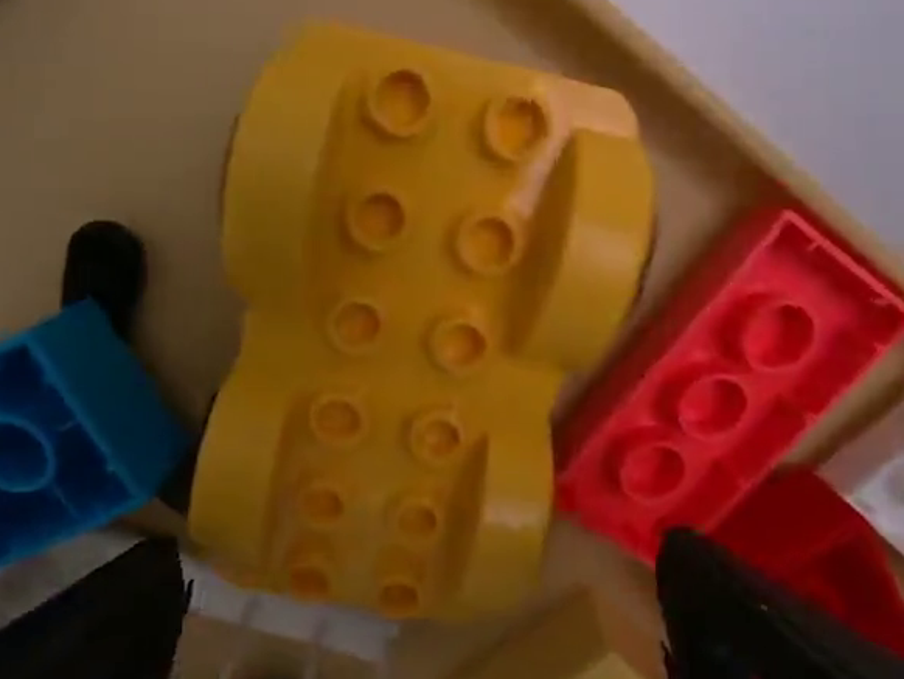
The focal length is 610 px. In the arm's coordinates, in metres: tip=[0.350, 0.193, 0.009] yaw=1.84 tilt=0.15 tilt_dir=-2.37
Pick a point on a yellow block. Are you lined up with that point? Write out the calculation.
Yellow block: at (440, 212)
Spot straight below the gripper: (426, 534)
Error right in the picture: about 0.002 m
Error up in the picture: about 0.052 m
Picture right, in the arm's axes = (cos(yaw), sin(yaw)) = (cos(1.84), sin(1.84)) = (-0.266, 0.964)
Picture up, in the arm's axes = (-sin(yaw), cos(yaw)) = (-0.964, -0.266)
Move = error right * picture right + error up * picture up = 0.002 * (-0.266, 0.964) + 0.052 * (-0.964, -0.266) = (-0.051, -0.012) m
New position = tip + move = (0.350, 0.193) + (-0.051, -0.012) = (0.299, 0.181) m
Distance to move = sqrt((-0.051)^2 + (-0.012)^2) = 0.052 m
Lined up (within 0.02 m)? 0.052 >= 0.02, so no
